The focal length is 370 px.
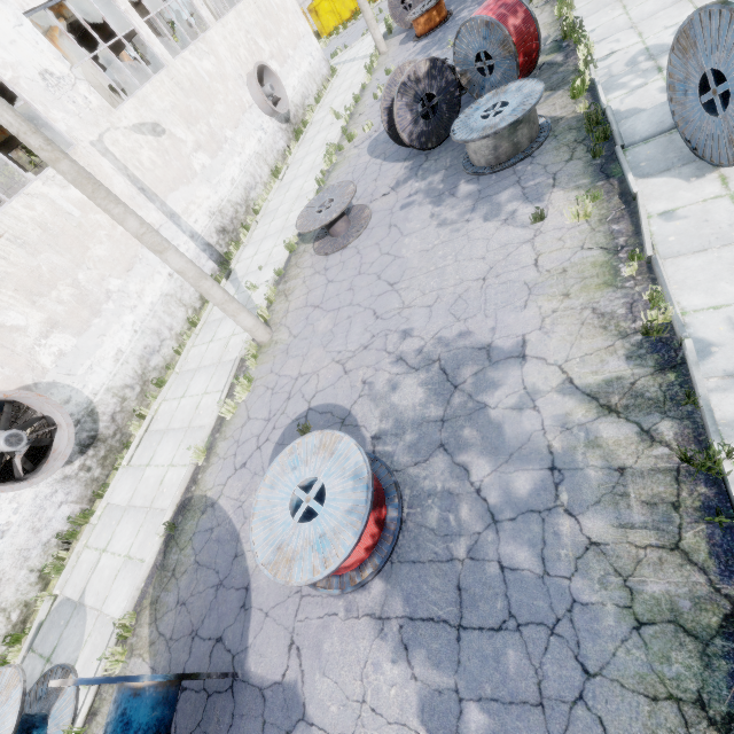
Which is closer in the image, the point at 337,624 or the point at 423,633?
the point at 423,633

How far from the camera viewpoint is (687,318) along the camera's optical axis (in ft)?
15.3

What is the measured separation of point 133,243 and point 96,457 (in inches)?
258

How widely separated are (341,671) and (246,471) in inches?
154

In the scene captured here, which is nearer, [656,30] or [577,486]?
[577,486]

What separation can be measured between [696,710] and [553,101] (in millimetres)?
11164

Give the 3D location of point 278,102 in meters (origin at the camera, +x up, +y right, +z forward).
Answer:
(13.45, -4.52, 18.67)

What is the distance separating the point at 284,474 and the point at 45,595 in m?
7.58

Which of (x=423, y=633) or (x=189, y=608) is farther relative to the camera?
(x=189, y=608)

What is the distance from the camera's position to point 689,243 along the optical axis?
5180 mm

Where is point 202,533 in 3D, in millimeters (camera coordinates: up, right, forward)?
(-3202, -3158, 7043)

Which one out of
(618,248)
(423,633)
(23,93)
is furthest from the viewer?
(23,93)

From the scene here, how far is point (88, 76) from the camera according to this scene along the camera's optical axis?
46.5 feet

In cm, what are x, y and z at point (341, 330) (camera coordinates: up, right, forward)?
(82, -58, 830)

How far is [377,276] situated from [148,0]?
28314 mm

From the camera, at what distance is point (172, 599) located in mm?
6531

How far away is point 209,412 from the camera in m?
9.30

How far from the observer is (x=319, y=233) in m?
11.6

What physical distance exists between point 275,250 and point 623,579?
40.9 feet

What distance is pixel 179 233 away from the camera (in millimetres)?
13023

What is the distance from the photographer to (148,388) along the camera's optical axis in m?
11.4

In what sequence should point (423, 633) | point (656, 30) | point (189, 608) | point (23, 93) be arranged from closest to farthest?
point (423, 633), point (189, 608), point (656, 30), point (23, 93)

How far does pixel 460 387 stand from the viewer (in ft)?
19.2
